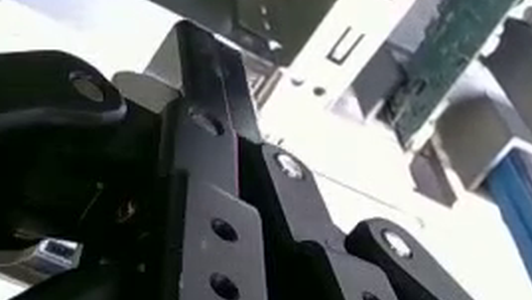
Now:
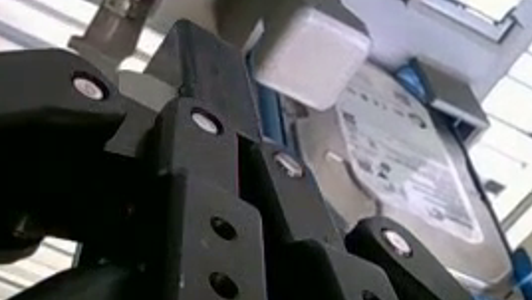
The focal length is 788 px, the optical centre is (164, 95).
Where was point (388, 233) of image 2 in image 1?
on the gripper
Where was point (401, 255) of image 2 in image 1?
on the gripper
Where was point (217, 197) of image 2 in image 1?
on the gripper
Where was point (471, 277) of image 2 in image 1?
out of view
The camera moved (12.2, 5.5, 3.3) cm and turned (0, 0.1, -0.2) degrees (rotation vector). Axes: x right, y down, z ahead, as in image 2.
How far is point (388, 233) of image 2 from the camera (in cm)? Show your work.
Same point in image 1: it moves with the camera, so can't triangulate
Depth ≈ 11.9 cm
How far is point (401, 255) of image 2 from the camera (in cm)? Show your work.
Same point in image 1: it moves with the camera, so can't triangulate
Depth ≈ 11.5 cm
